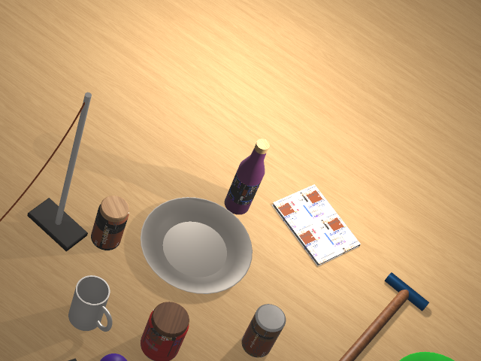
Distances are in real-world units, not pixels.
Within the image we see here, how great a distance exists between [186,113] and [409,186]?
0.579 metres

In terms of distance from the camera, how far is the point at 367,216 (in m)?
2.846

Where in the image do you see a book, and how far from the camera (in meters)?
(316, 225), 2.775 meters

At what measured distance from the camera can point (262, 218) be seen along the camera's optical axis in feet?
9.060

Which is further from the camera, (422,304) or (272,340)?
(422,304)

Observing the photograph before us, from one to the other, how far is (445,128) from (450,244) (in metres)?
0.369

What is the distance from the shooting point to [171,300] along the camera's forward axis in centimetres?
256.8

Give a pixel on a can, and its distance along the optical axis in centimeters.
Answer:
(263, 330), 244.8 centimeters

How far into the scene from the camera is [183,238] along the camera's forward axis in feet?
8.747

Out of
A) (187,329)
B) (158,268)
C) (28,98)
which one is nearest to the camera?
(187,329)

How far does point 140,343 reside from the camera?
8.119 feet

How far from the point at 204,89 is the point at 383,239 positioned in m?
0.579

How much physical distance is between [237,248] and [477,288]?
0.587 metres

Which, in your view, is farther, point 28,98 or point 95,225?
point 28,98

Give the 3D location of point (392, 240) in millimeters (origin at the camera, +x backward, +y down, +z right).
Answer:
(-2821, 142, 361)

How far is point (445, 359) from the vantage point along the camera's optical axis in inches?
103.57

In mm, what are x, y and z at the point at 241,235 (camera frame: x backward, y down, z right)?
(-2694, 125, 3)

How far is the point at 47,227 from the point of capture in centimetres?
258.0

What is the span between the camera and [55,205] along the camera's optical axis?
261.9 centimetres
